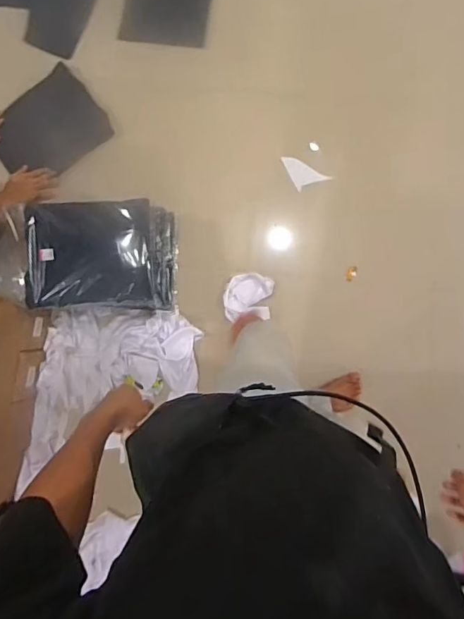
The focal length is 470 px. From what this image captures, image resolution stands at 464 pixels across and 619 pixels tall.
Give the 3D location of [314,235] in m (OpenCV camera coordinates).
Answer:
(0.271, -0.243, 1.524)

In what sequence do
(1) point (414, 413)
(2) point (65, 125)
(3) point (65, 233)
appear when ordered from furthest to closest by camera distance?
(2) point (65, 125), (1) point (414, 413), (3) point (65, 233)

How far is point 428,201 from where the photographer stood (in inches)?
58.87

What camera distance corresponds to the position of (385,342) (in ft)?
5.01

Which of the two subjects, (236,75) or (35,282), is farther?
(236,75)

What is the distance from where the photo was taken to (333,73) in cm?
153.2

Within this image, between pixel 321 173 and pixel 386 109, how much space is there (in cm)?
30.4

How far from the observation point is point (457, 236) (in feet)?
4.84

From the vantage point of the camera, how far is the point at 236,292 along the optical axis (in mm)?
1482

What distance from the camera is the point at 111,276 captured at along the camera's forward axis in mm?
1386

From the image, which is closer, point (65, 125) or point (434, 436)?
point (434, 436)

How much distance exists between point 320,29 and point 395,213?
0.66m

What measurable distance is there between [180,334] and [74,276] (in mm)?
363

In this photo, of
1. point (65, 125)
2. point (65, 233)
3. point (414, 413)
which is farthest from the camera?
point (65, 125)

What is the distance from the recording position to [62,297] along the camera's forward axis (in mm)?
1387

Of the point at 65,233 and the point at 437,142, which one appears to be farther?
the point at 437,142

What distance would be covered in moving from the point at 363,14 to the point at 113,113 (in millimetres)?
897

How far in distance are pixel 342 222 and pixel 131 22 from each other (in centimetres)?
97.1

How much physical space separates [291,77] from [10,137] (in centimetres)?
100.9

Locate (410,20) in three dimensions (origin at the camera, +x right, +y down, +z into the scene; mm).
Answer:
(572, -930, 1453)

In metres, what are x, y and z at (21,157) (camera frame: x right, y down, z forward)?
(-0.757, -0.551, 1.742)

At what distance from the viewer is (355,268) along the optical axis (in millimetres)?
1467

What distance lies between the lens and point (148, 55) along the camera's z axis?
1.60 m
